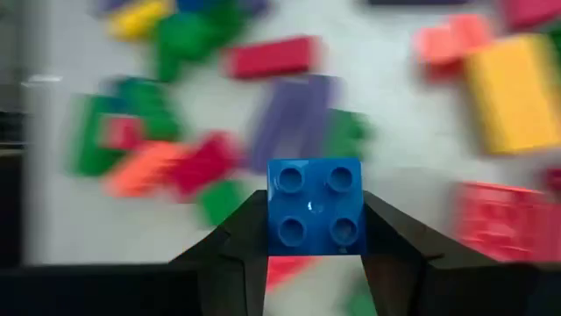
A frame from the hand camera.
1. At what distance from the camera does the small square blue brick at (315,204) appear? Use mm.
87 millimetres
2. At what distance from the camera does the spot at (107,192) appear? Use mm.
312 millimetres
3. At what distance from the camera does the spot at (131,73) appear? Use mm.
318 millimetres
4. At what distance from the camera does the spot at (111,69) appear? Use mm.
332 millimetres
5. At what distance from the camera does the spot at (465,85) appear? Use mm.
187 millimetres
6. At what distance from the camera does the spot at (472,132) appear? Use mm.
182 millimetres
